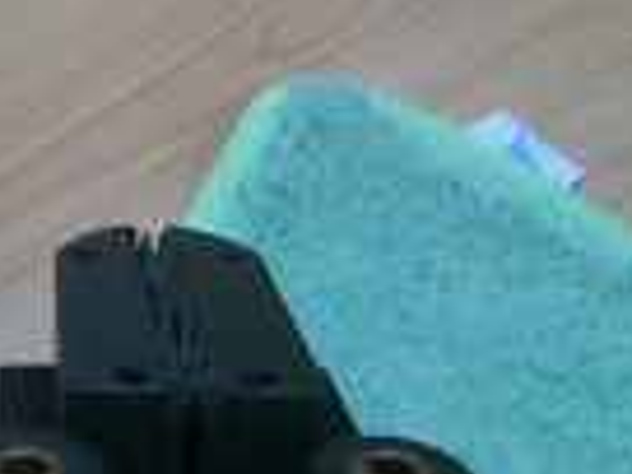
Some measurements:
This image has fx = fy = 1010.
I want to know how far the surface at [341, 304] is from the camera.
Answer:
Maybe 17.9 centimeters.
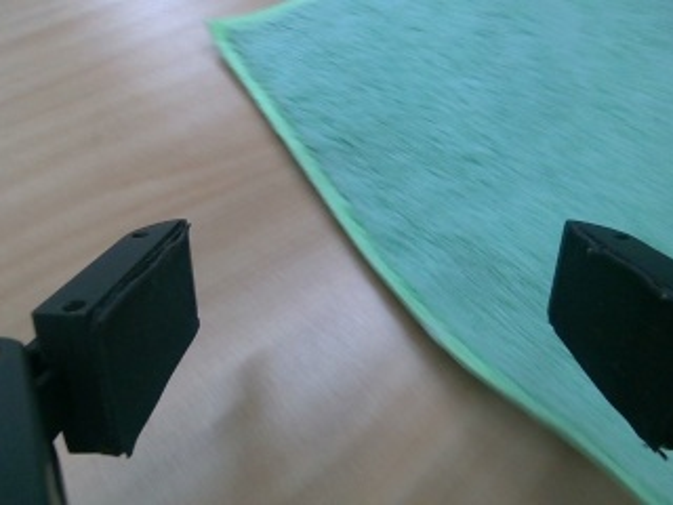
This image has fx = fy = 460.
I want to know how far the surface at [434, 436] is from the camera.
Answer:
Maybe 12.8 centimeters.
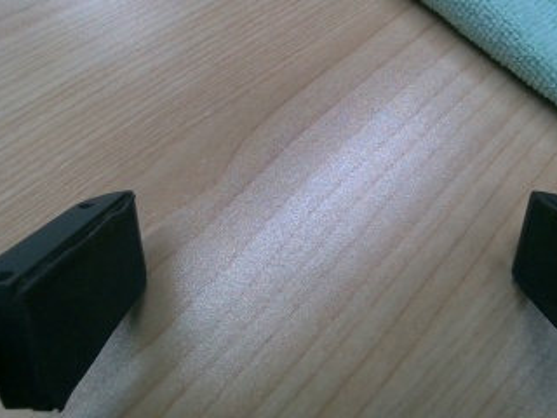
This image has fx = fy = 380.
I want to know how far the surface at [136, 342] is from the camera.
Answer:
Maybe 9.2 centimeters.
